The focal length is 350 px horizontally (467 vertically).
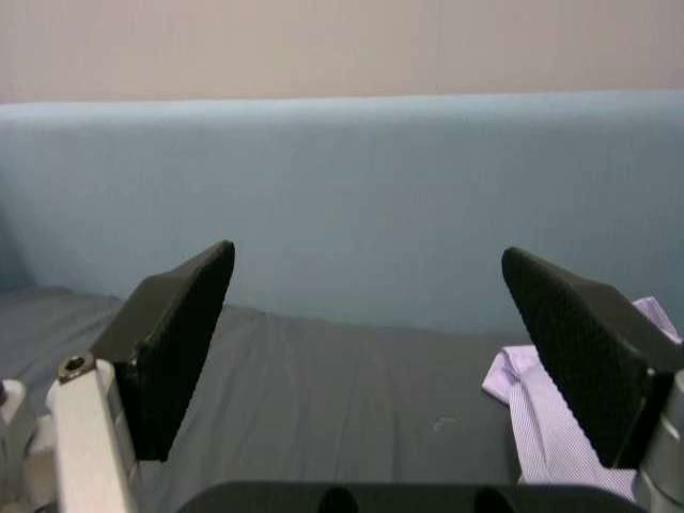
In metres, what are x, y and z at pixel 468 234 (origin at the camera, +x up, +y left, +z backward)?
(0.041, -0.273, -0.733)

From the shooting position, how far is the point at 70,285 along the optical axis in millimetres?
974

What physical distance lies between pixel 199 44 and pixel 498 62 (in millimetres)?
718

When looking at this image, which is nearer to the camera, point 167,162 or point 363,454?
point 363,454

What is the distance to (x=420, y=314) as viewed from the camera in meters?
0.79

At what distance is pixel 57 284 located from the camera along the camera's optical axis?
0.98 metres

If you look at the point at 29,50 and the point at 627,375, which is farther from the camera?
the point at 29,50

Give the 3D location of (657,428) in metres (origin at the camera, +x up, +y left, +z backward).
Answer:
(-0.028, -0.070, -0.077)

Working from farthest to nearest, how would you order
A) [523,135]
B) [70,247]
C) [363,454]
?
[70,247]
[523,135]
[363,454]

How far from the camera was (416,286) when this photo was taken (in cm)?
77.9

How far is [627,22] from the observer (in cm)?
70.3

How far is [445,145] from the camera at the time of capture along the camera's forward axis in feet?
2.32

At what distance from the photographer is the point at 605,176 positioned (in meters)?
0.66

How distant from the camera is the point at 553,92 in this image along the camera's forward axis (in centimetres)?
75.9

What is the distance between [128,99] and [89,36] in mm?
148

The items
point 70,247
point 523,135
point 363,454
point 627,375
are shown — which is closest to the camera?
point 627,375

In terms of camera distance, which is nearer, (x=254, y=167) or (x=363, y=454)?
(x=363, y=454)

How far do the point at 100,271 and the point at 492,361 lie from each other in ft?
3.23

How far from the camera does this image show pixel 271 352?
65.2cm

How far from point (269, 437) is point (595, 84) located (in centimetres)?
84.0

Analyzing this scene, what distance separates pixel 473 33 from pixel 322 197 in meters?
0.43

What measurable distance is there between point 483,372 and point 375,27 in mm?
601

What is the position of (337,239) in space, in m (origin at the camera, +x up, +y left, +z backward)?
(0.035, 0.005, -0.791)
